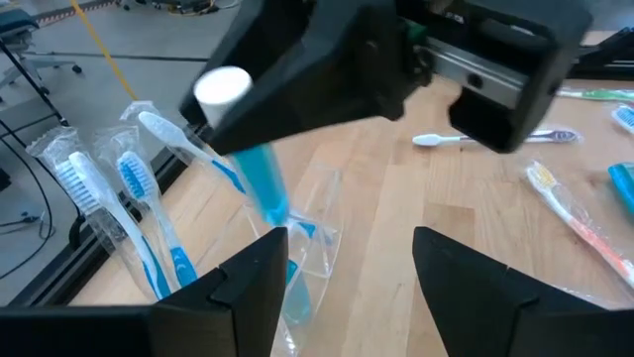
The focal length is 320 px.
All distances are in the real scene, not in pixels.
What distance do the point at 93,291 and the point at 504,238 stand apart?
38.3 centimetres

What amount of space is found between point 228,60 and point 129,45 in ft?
12.94

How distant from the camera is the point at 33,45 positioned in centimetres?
356.6

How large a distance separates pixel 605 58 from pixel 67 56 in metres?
4.28

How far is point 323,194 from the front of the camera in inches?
13.87

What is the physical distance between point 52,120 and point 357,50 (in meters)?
2.96

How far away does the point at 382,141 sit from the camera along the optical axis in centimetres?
40.5

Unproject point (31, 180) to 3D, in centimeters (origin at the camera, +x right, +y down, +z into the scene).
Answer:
(-168.4, -0.4, 185.3)

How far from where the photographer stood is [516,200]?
316 mm

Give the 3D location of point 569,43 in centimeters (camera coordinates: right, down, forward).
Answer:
(5.8, -3.2, 7.3)

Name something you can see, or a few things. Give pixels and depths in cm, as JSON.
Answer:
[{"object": "tube", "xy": [264, 183], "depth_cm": 16.0}]

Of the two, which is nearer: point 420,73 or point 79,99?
point 420,73

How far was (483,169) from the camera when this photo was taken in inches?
13.80

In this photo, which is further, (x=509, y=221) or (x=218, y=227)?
(x=218, y=227)

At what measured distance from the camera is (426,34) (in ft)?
0.35

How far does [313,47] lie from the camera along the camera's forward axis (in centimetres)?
11.0

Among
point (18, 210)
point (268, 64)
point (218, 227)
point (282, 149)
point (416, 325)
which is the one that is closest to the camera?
point (268, 64)

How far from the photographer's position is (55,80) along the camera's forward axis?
9.340 feet
